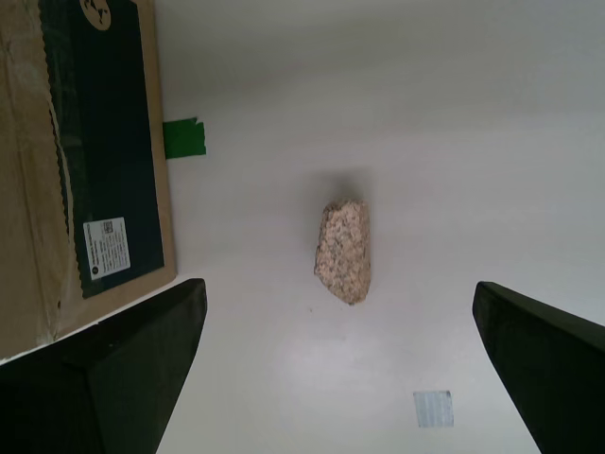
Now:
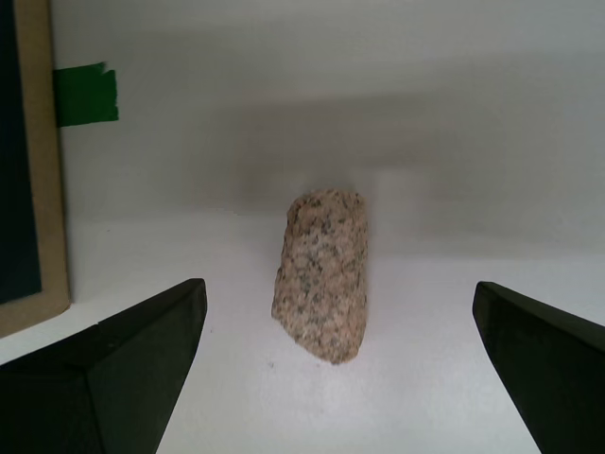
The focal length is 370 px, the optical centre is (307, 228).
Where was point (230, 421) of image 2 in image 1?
[284, 348]
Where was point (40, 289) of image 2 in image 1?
[163, 265]
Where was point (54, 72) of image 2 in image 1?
[163, 124]
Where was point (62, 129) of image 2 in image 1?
[169, 160]
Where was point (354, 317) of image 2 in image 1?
[363, 275]
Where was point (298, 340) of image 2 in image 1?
[329, 287]
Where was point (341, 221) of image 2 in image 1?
[353, 218]
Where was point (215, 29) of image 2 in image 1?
[270, 96]
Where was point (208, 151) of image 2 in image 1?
[267, 174]
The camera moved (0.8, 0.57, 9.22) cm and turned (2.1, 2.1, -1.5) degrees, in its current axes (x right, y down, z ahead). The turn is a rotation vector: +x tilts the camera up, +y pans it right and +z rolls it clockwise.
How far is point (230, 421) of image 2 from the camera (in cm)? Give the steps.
Match in image 1: (284, 348)
Lens distortion: small
With the camera's turn undone = (284, 348) rotated by (-2.1, -2.1, 1.5) degrees = (267, 363)
Shift in y = 363 − 421 = -58 px
Pixels from centre = 363 − 228 = 135 px
Depth = (focal length × move down − pixels from centre × move ahead) ÷ shift = (370 × 0.57 − 135 × 9.22) ÷ (-58) = (210.9 − 1244.7) ÷ (-58) = -1033.8 ÷ (-58) = 17.8 cm
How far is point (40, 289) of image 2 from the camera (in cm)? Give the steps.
Match in image 1: (163, 265)
Lens distortion: small
With the camera's turn undone = (163, 265) rotated by (-2.1, -2.1, 1.5) degrees = (145, 275)
Shift in x = 145 − 40 = 105 px
Pixels from centre = 145 − 307 = -162 px
Depth = (focal length × move right − pixels from centre × move ahead) ÷ shift = (370 × 0.8 − (-162) × 9.22) ÷ 105 = (296 − (-1493.64)) ÷ 105 = 1789.64 ÷ 105 = 17.0 cm
